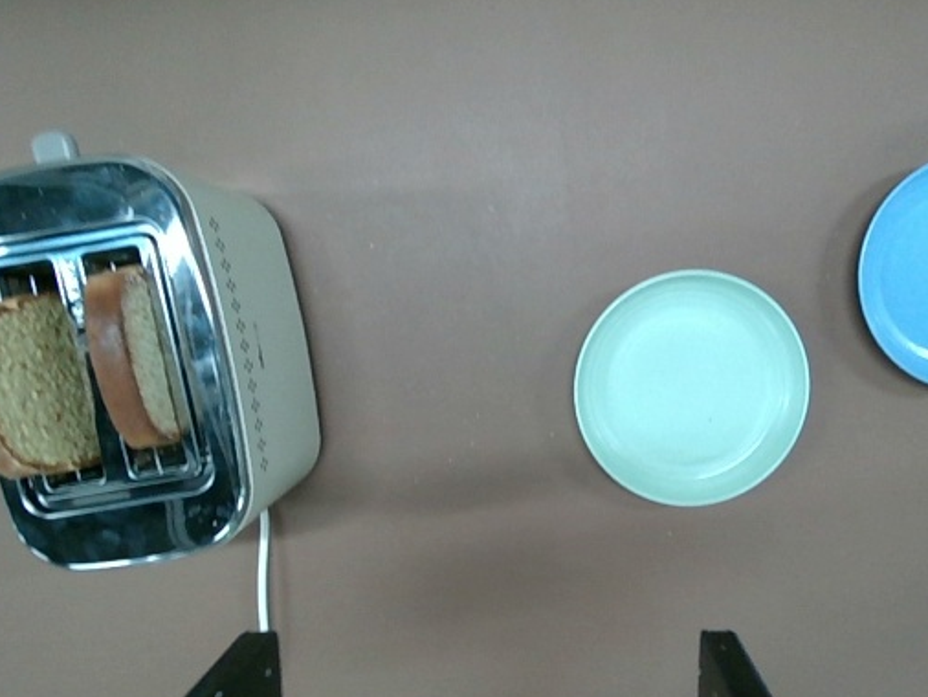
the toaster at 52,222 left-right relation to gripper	left
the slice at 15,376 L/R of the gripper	left
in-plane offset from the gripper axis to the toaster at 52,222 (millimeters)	275 to the left and 130 up
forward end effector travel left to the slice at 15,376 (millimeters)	240
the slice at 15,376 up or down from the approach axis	up
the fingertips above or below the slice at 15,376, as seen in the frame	below
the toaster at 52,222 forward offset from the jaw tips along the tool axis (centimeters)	26.1
